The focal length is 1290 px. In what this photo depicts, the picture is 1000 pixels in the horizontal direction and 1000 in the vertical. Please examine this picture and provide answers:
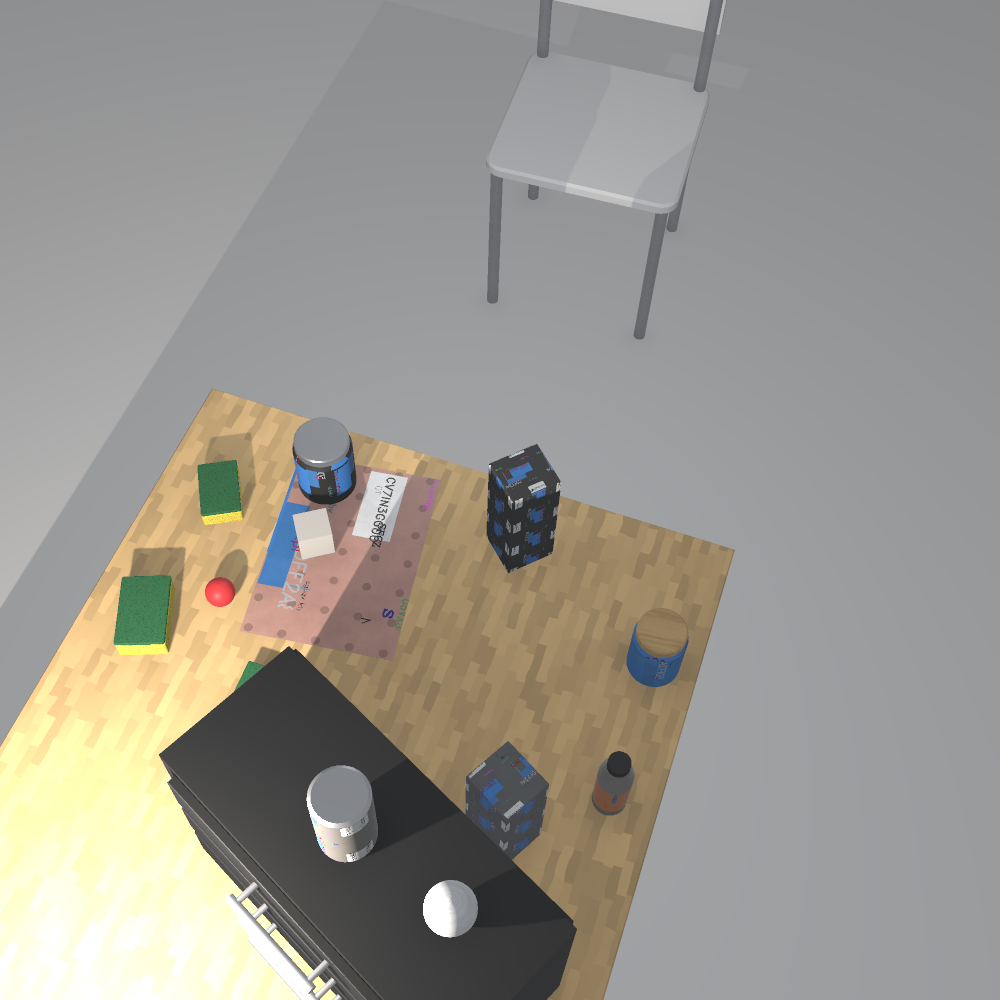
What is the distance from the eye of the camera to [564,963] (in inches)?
58.02

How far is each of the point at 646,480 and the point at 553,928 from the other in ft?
5.629

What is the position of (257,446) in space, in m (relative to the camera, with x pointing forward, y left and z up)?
(2.008, 0.378, 0.083)

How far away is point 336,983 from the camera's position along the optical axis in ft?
4.774

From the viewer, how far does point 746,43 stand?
380.4 cm

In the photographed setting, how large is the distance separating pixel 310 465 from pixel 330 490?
0.210ft

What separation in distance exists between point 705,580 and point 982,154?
2.248m

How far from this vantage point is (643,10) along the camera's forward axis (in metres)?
2.879

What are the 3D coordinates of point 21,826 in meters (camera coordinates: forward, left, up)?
(1.679, 0.624, -0.425)

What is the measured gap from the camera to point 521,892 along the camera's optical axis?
137.2 centimetres

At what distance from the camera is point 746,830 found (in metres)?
2.539

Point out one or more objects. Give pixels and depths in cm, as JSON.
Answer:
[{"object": "sponge", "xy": [220, 492], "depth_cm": 192.4}, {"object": "jar", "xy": [657, 647], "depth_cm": 172.3}]

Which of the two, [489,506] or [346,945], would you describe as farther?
[489,506]

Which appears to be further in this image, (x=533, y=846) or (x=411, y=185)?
(x=411, y=185)

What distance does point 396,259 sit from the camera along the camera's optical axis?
3313mm

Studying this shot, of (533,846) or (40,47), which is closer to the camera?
(533,846)

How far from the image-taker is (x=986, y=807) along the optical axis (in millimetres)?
2577

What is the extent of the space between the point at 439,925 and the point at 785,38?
10.570 feet
